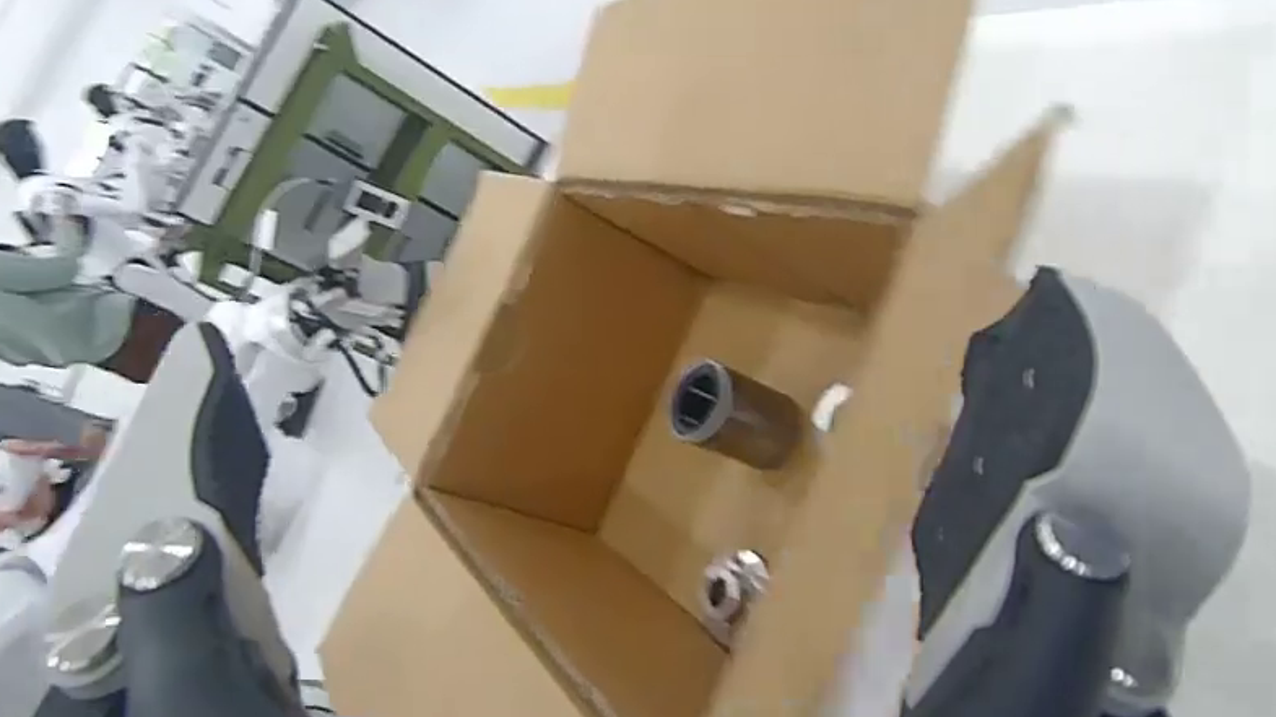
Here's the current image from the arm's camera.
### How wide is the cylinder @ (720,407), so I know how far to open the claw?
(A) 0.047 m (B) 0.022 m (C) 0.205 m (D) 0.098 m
A

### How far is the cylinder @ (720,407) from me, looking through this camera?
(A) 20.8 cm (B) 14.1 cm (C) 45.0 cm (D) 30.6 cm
C

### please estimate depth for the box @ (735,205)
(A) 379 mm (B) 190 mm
A

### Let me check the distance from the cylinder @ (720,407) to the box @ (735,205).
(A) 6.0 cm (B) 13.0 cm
B

